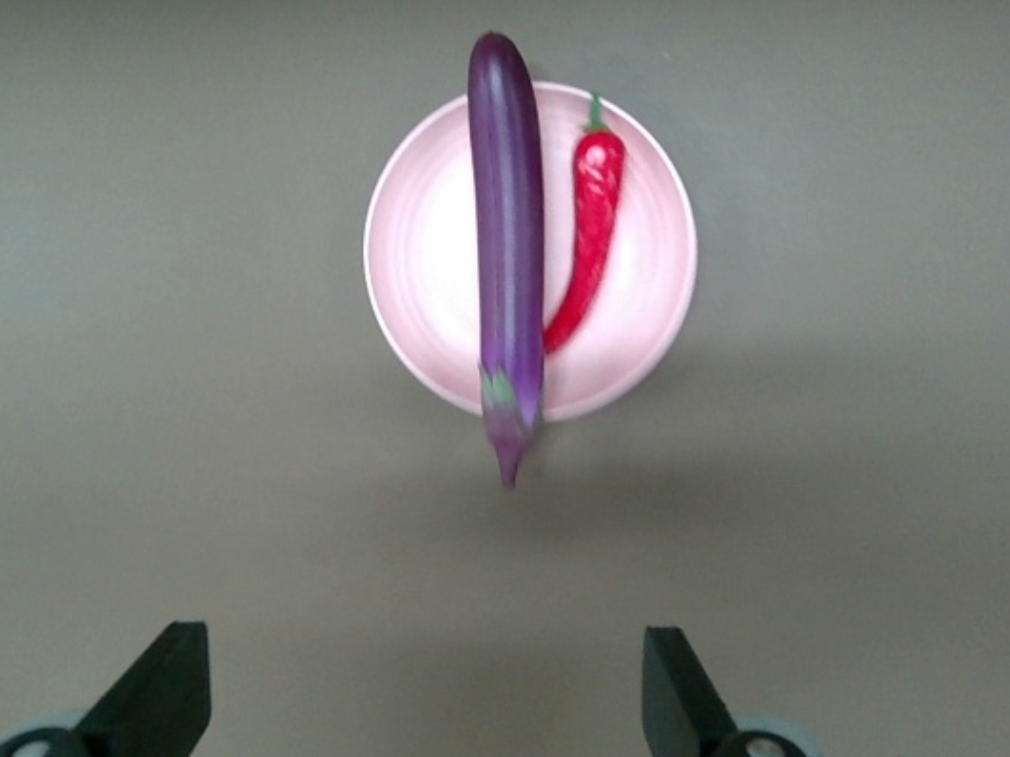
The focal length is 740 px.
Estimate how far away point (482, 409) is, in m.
0.457
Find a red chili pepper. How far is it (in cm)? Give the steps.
Pixel: (598, 162)
Endpoints: (570, 337), (604, 126)
Apparent span = √((604 - 570)² + (337 - 126)²) = 214 px
Physical span ≈ 12.4 cm
Depth = focal length × physical span / apparent span = 740 × 12.4 / 214 = 42.9 cm
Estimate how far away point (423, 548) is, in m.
0.496
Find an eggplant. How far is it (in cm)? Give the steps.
Pixel: (505, 135)
Endpoints: (500, 34), (520, 464)
Apparent span = √((520 - 500)² + (464 - 34)²) = 430 px
Physical span ≈ 23.3 cm
Depth = focal length × physical span / apparent span = 740 × 23.3 / 430 = 40.1 cm
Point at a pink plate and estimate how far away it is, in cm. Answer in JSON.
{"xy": [421, 269], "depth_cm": 46.2}
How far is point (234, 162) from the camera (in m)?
0.486
